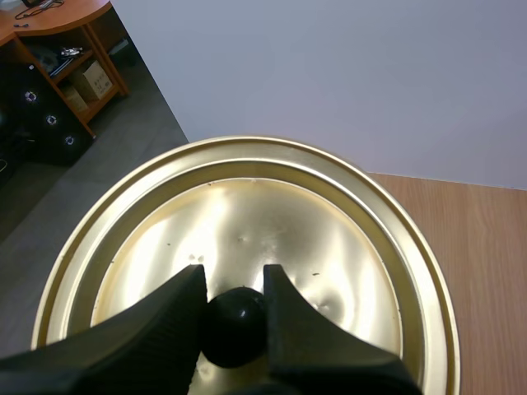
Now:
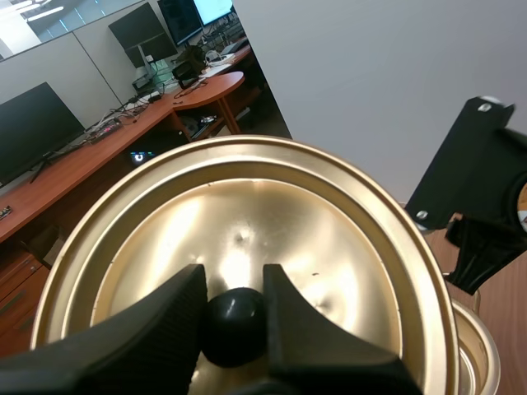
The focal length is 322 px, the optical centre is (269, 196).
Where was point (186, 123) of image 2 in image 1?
[39, 55]
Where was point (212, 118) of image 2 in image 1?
[76, 51]
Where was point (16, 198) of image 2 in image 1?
out of view
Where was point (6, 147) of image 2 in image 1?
out of view
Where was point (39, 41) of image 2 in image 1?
out of view
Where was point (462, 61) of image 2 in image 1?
[337, 11]
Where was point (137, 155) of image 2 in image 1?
out of view
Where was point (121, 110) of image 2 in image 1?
out of view
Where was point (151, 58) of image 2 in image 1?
out of view
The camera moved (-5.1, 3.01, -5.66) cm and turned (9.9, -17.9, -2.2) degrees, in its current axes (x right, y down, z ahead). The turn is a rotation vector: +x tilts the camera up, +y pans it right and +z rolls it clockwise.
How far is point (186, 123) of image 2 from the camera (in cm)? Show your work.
Same point in image 1: (39, 55)
Lens distortion: small
With the camera's turn undone = (39, 55) rotated by (-9.9, 17.9, 2.2) degrees = (178, 127)
Parallax in x = 178 - 186 = -8 px, too small to triangulate
Estimated depth ≈ 225.0 cm
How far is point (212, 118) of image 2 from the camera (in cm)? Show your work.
Same point in image 1: (76, 51)
Lens distortion: small
With the camera's turn undone = (76, 51) rotated by (-9.9, 17.9, 2.2) degrees = (205, 122)
Parallax in x = 205 - 212 = -7 px, too small to triangulate
Estimated depth ≈ 241.6 cm
